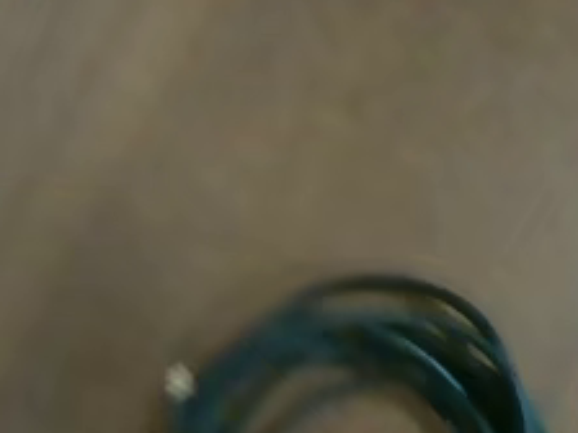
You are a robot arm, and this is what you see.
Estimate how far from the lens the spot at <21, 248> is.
412 mm.
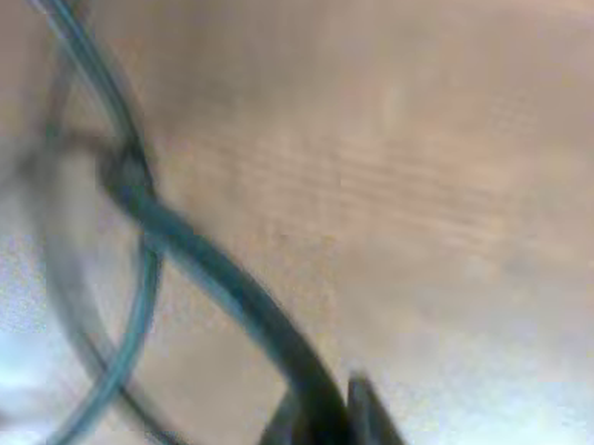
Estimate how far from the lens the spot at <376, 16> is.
185 mm.
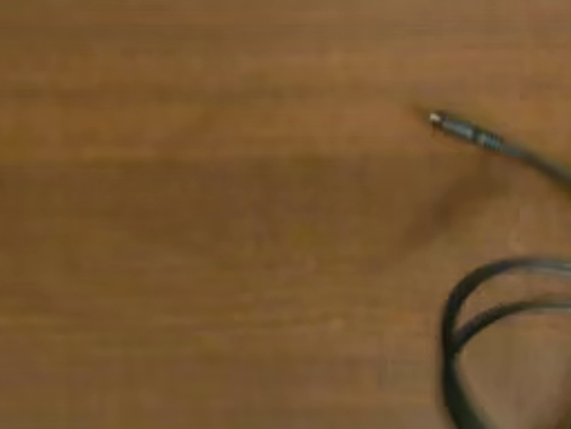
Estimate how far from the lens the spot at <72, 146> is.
390 mm.
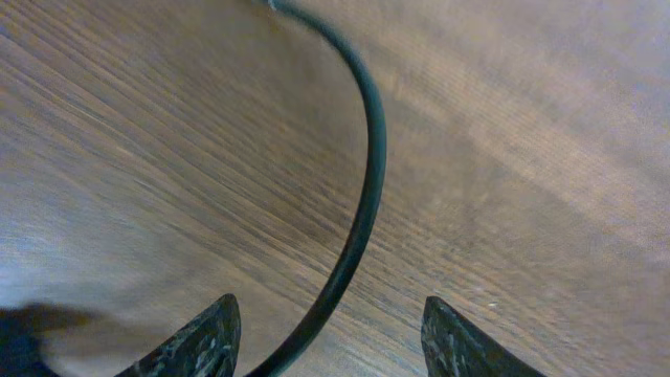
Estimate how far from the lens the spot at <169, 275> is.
131 mm.
